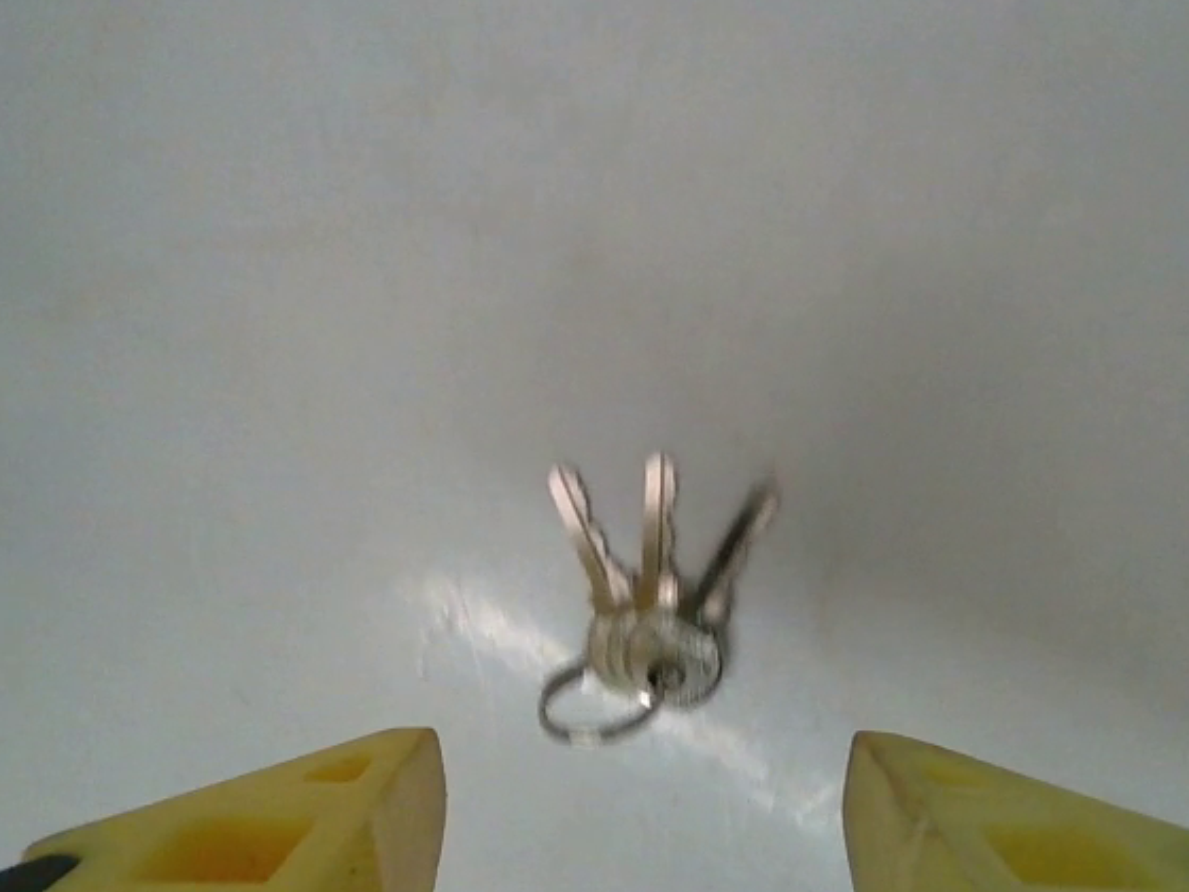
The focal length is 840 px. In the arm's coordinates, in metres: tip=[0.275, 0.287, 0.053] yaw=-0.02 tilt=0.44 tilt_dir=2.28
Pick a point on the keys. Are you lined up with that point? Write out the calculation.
Keys: at (648, 580)
Spot straight below the gripper: (723, 645)
Error right in the picture ≈ -0.013 m
Error up in the picture ≈ 0.010 m
Picture right, in the arm's axes = (cos(yaw), sin(yaw)) = (cos(-0.02), sin(-0.02)) = (1.000, -0.020)
Picture up, in the arm's axes = (-sin(yaw), cos(yaw)) = (0.020, 1.000)
Move = error right × picture right + error up × picture up = -0.013 × (1.000, -0.020) + 0.010 × (0.020, 1.000) = (-0.013, 0.010) m
Goal = tip + move = (0.275, 0.287) + (-0.013, 0.010) = (0.262, 0.297) m
Length of the move = √((-0.013)² + 0.010²) = 0.016 m
Lined up (within 0.02 m)? 0.016 < 0.02, so yes
